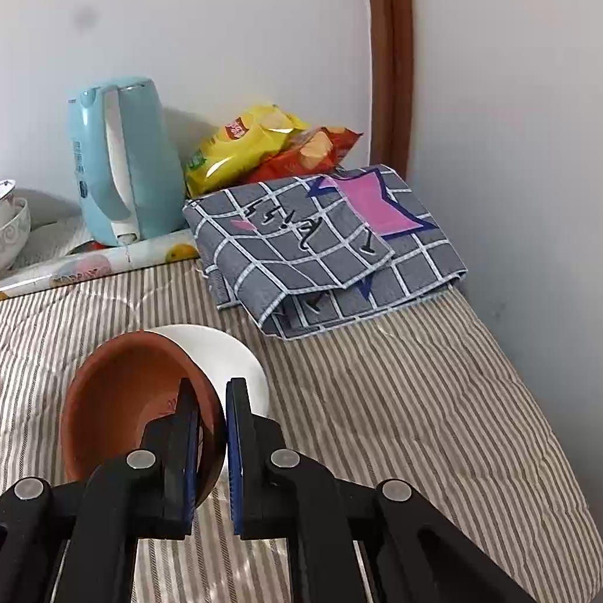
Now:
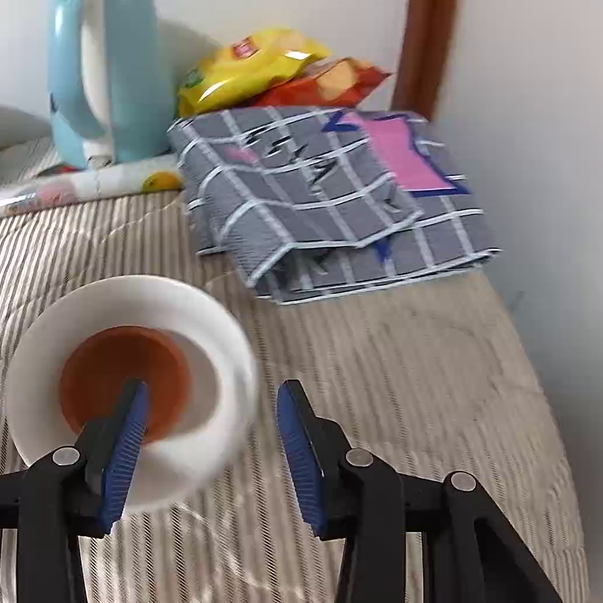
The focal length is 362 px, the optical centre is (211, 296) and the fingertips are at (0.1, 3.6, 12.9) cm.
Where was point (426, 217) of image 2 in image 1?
[399, 255]
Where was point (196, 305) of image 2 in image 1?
[219, 342]
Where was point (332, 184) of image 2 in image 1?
[318, 240]
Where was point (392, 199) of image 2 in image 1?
[368, 245]
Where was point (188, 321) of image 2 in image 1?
[213, 356]
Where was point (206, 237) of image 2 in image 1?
[222, 294]
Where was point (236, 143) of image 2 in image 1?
[239, 216]
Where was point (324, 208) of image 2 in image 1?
[314, 260]
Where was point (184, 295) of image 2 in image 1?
[209, 337]
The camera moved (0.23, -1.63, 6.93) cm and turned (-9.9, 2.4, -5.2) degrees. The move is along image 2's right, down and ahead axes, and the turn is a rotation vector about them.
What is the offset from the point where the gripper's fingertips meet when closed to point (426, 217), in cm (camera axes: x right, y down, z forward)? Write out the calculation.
In image 1: (399, 255)
Lens distortion: too large to triangulate
Depth by eye ≈ 26.9 cm
Right of the camera ≈ 18.7 cm
Down from the camera ≈ -6.8 cm
From the fingertips = (right, down, depth) - fingertips = (18.7, -6.8, 26.9) - (0.1, 3.6, 12.9) = (18.6, -10.4, 14.0) cm
Is that point where the fingertips would close? no
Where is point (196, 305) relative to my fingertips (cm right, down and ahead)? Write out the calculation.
In image 1: (219, 342)
Lens distortion: small
Without the rotation = (219, 342) rotated by (9.9, -2.4, 5.2) degrees = (202, 279)
Disparity in y = 279 - 305 = -26 px
Pixels from centre = 279 - 296 = -17 px
Depth = (focal length * move down - pixels from centre * move ahead) / disparity = (362 * (-1.63) - (-17) * 6.93) / (-26) = (-590.06 - (-117.81)) / (-26) = -472.25 / (-26) = 18.2 cm
Right of the camera = (x - centre x) * depth / focal length = (196 - 211) * 18.2 / 362 = -0.8 cm
Down from the camera = (y - centre y) * depth / focal length = (305 - 296) * 18.2 / 362 = 0.5 cm
From the fingertips = (right, down, depth) - fingertips = (-0.8, 0.5, 18.2) - (0.1, 3.6, 12.9) = (-0.9, -3.1, 5.3) cm
Is that point where the fingertips would close? no
